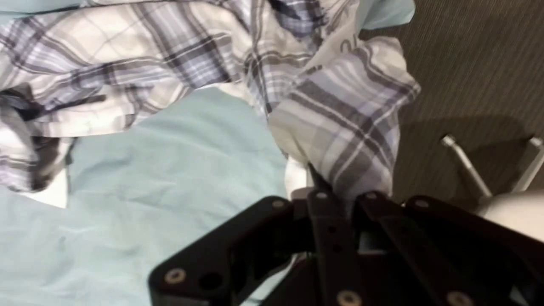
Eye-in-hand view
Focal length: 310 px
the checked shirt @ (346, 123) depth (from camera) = 14.5 cm
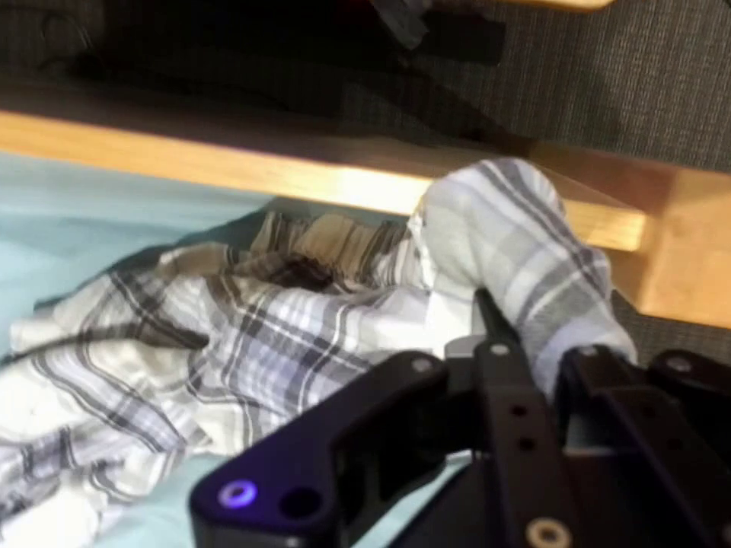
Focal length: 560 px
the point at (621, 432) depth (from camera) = 9.4 cm
